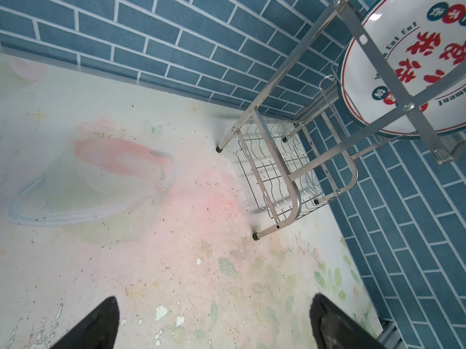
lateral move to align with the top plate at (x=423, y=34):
Right by 28.8 centimeters.
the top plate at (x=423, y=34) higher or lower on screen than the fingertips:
Higher.
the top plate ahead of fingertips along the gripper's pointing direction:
26.8 centimeters.
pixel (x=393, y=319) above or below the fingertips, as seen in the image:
Below.
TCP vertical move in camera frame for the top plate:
Up.
